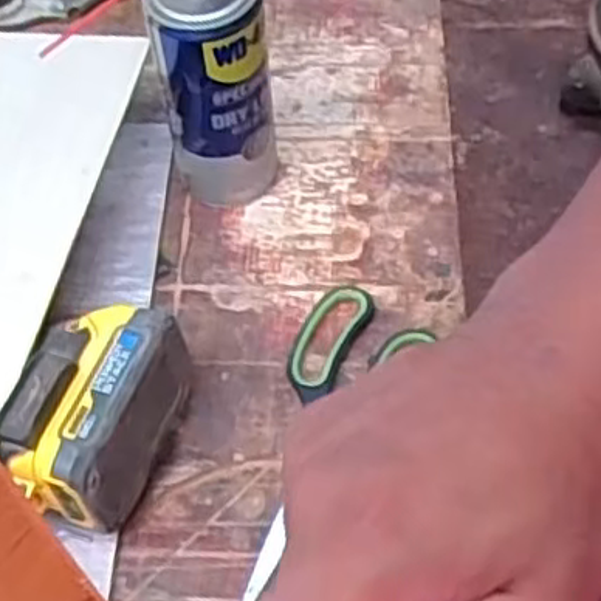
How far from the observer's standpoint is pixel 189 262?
614 millimetres

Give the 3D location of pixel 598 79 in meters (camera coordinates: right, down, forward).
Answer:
(0.498, -0.370, 1.667)

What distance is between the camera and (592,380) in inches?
9.97

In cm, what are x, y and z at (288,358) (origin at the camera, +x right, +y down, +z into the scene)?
(-0.7, 3.3, 57.5)

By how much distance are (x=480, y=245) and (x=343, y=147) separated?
1.035 metres

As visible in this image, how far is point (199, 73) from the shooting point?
1.734ft

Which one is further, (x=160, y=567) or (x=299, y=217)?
(x=299, y=217)

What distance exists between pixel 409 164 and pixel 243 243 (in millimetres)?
123

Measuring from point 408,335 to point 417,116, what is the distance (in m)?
0.172

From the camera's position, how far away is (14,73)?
1.937 ft

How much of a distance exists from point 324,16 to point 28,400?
392 millimetres

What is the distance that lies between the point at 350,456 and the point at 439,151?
1.427ft

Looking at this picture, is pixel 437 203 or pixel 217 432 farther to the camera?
pixel 437 203

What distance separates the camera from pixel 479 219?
5.497ft

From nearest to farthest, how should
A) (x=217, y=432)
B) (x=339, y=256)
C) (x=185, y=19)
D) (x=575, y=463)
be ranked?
(x=575, y=463), (x=185, y=19), (x=217, y=432), (x=339, y=256)

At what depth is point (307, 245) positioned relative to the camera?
0.621m

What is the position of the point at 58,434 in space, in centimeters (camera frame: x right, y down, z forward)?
(-11.2, 6.2, 46.0)

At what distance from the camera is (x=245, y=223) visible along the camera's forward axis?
0.628m

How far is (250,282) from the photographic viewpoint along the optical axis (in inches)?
23.89

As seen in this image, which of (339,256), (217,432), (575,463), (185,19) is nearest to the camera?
(575,463)

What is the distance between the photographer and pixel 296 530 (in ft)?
0.788

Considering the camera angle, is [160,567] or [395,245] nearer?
[160,567]

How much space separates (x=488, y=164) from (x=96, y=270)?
1.228 m
